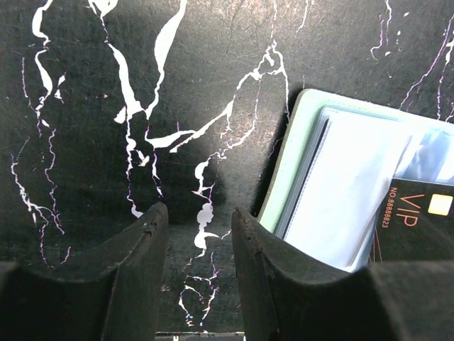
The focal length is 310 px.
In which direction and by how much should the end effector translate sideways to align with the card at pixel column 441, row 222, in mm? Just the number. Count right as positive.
128
